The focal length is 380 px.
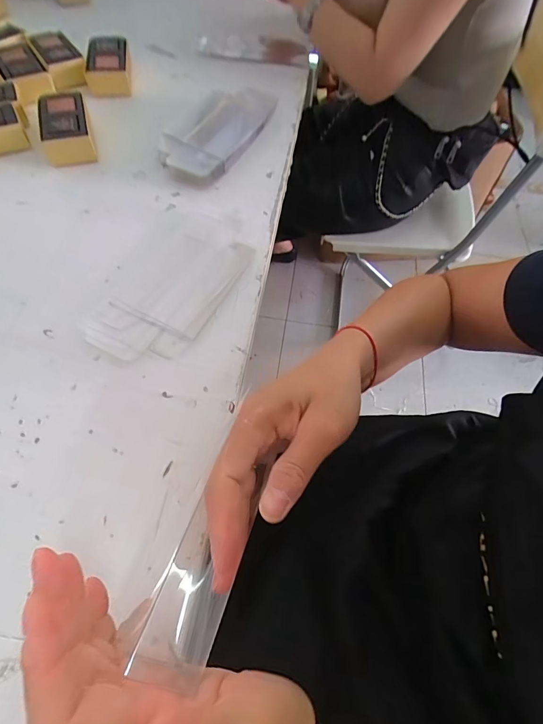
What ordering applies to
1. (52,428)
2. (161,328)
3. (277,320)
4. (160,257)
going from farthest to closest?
1. (277,320)
2. (160,257)
3. (161,328)
4. (52,428)

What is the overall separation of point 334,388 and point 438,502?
0.848 feet

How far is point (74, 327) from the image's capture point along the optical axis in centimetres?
34.7

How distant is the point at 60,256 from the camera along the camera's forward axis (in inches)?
15.21

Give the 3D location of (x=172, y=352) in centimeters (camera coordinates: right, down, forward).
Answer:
(-8.9, -0.9, 34.0)

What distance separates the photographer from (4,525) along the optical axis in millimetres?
263

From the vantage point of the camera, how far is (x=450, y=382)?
1.173 m

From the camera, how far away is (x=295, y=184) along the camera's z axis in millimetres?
813

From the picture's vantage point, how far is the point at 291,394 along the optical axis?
0.215m

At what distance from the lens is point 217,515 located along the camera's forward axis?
0.655 feet

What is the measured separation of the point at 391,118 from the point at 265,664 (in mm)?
860

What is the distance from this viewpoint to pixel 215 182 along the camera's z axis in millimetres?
464

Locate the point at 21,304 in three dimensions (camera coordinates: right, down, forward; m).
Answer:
(-0.238, -0.055, 0.359)

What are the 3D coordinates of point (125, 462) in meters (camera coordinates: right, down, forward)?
(-0.112, 0.077, 0.289)

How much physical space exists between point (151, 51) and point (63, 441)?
0.753 m

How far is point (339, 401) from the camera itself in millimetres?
215

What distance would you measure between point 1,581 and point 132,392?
0.150m

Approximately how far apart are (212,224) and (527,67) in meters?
0.687

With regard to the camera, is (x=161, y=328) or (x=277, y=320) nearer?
(x=161, y=328)

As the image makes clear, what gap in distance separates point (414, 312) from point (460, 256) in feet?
1.943

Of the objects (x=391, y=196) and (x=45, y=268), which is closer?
(x=45, y=268)

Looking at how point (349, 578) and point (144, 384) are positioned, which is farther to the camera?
point (349, 578)

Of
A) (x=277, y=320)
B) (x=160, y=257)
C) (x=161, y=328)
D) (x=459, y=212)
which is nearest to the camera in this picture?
(x=161, y=328)
